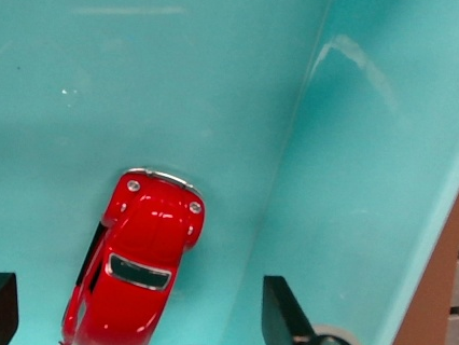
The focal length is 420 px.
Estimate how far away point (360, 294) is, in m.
0.158
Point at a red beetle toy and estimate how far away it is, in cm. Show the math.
Position in the image: (136, 266)
Edges: (87, 251), (171, 289)
Size in pixels = √((171 − 87)² + (289 − 251)²) = 92 px
Physical size ≈ 4.6 cm
Depth = focal length × physical size / size in pixels = 420 × 4.6 / 92 = 21.0 cm
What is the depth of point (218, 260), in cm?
22.8
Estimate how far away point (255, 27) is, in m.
0.198
